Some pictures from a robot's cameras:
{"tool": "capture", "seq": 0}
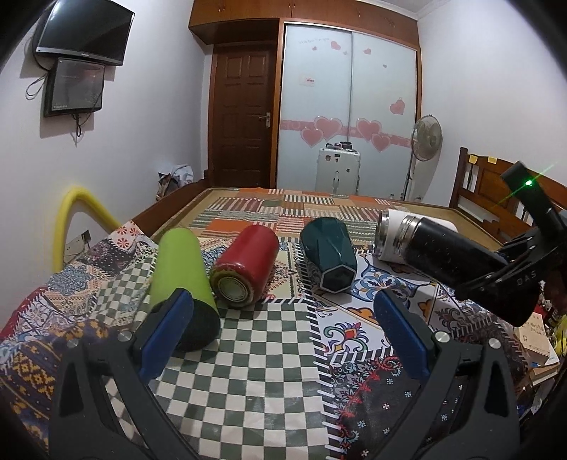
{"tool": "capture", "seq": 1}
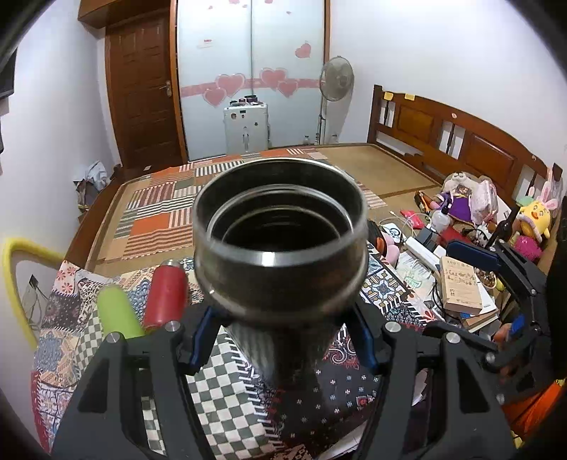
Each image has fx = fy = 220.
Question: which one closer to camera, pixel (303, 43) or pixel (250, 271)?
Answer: pixel (250, 271)

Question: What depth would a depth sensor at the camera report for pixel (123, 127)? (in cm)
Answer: 189.6 cm

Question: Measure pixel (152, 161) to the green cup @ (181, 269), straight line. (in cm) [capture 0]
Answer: 182.7 cm

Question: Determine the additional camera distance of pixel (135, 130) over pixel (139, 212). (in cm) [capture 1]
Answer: 115.6 cm

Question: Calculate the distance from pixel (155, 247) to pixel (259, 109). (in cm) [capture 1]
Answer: 139.8 cm

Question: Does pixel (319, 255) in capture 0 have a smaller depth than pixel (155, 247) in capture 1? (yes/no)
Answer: yes

